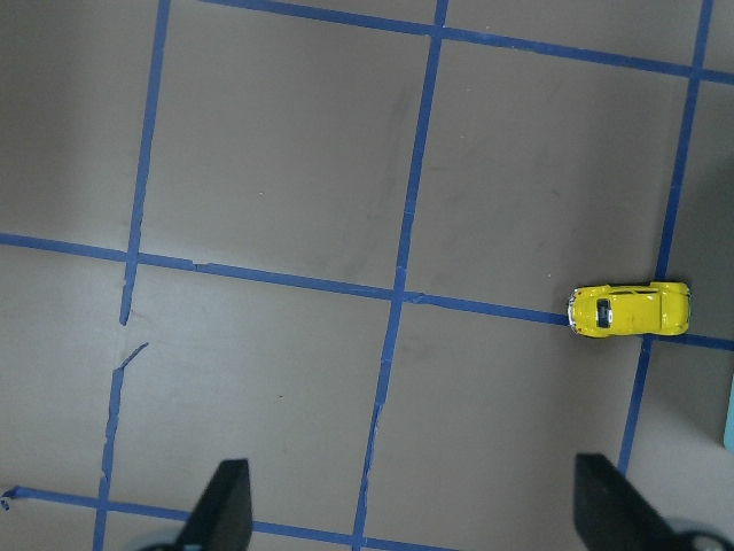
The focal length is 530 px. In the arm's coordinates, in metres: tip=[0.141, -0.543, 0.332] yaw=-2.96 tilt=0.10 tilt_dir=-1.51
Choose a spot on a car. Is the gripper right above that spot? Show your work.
Car: pixel (604, 310)
Going straight down, the gripper lands at: (380, 332)
Offset right in the image: about 0.196 m
Offset up in the image: about 0.018 m
Image right, in the arm's axes = (cos(yaw), sin(yaw)) = (cos(-2.96), sin(-2.96)) = (-0.984, -0.181)
Image up, in the arm's axes = (-sin(yaw), cos(yaw)) = (0.181, -0.984)
Move = offset right * image right + offset up * image up = 0.196 * (-0.984, -0.181) + 0.018 * (0.181, -0.984) = (-0.190, -0.053) m
New position = tip + move = (0.141, -0.543) + (-0.190, -0.053) = (-0.049, -0.596) m
Length of the move = sqrt((-0.190)^2 + (-0.053)^2) = 0.197 m
Lined up (within 0.02 m)? 0.197 >= 0.02, so no
